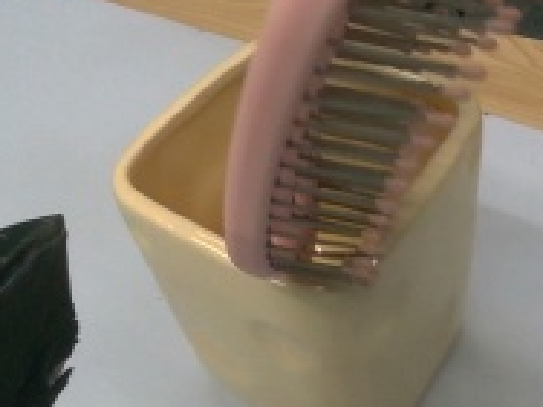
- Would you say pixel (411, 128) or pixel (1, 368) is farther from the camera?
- Pixel (411, 128).
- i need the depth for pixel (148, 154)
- 17.9 cm.
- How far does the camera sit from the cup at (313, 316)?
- 14.3 cm.
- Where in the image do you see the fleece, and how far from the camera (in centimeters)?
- Fleece not found.
